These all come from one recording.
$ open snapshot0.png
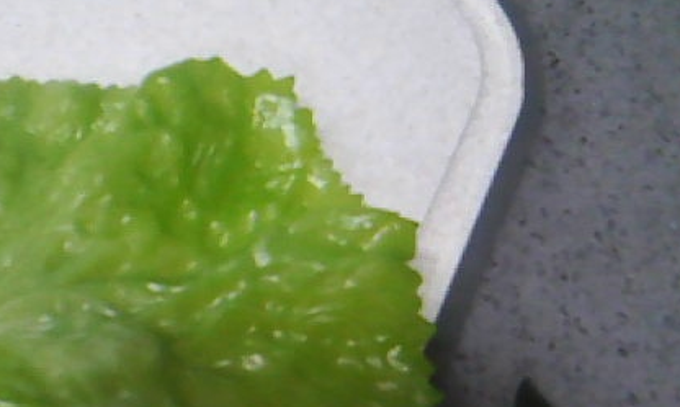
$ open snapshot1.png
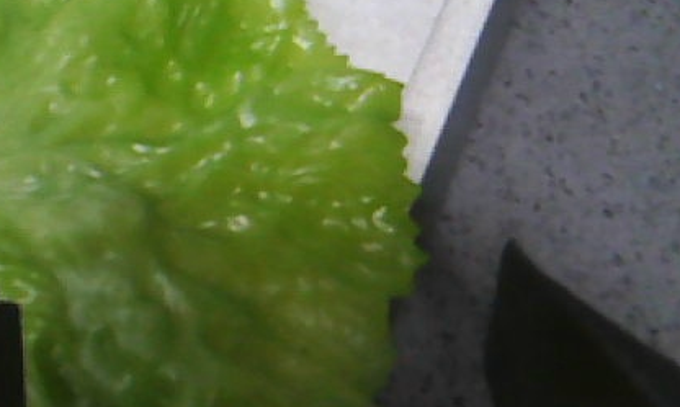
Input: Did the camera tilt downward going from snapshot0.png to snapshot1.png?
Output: yes
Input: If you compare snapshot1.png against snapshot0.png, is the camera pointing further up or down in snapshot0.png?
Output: up
